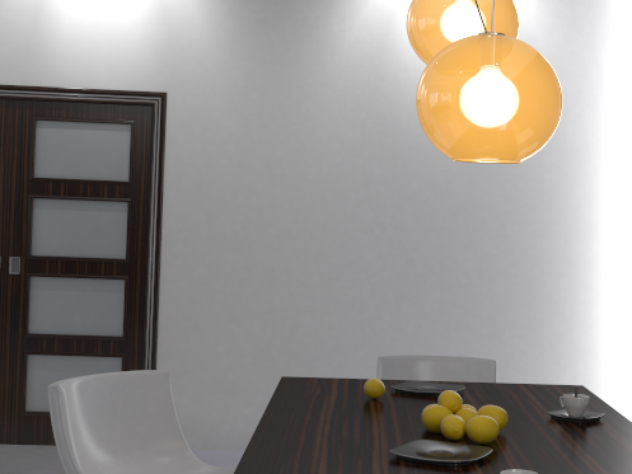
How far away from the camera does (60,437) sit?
12.3ft

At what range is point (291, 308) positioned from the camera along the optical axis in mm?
6627

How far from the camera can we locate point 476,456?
276 centimetres

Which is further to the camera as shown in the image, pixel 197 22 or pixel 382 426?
pixel 197 22

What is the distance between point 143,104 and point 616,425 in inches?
159

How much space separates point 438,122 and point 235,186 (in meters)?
4.07

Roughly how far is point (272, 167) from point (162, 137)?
65 centimetres

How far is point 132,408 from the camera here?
4052 millimetres

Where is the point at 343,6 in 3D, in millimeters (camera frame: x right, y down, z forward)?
(165, -1342, 6590)

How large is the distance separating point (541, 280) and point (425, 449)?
12.6ft

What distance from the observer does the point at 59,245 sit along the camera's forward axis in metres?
6.71

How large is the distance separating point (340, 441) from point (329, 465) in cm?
30

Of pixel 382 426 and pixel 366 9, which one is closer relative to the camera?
pixel 382 426

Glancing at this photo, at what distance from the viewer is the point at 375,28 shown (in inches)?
259

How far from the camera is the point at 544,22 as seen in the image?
6.54 meters

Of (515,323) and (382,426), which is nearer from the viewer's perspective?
(382,426)

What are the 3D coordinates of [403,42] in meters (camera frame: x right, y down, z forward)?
(0.51, -1.14, 6.58)

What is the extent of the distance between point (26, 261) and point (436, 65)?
453 cm

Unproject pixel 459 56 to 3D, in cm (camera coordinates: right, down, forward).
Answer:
(33, -42, 261)

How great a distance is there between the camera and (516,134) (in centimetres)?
258

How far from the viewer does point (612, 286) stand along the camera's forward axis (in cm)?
655
